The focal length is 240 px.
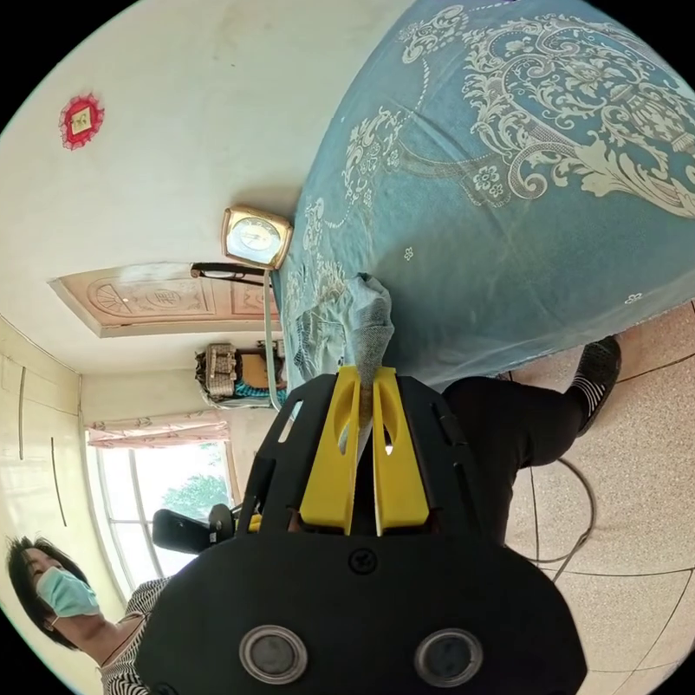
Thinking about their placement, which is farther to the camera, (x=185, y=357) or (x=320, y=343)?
(x=185, y=357)

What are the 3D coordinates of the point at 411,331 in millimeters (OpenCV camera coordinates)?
(95, -25, 356)

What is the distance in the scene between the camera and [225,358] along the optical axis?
2.313 m

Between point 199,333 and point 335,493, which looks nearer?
point 335,493

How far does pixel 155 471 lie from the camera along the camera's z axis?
7.668ft

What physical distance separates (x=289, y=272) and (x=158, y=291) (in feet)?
3.928

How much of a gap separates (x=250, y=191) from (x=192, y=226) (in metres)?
0.363

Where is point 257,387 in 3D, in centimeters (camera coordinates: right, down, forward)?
(-96.3, 41.2, 248.2)

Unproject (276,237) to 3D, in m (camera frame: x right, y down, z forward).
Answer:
(-0.361, -0.558, 1.155)

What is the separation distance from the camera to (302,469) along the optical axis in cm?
6.8

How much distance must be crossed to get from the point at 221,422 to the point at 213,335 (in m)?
1.205

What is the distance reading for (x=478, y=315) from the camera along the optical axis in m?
0.248

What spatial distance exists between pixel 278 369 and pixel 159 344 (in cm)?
130.6

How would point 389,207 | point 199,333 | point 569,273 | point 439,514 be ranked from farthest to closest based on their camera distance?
point 199,333, point 389,207, point 569,273, point 439,514

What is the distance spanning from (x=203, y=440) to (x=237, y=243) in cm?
244.7

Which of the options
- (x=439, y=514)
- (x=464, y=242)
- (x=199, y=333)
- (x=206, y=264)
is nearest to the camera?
(x=439, y=514)

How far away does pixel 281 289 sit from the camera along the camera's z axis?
1.295 m

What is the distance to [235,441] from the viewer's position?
9.105ft

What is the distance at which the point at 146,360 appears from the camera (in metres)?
2.303

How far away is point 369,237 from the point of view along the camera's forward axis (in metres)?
0.481

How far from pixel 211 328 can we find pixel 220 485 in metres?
2.066

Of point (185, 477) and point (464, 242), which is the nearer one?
point (464, 242)

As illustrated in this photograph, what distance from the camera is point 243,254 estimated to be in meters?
1.249
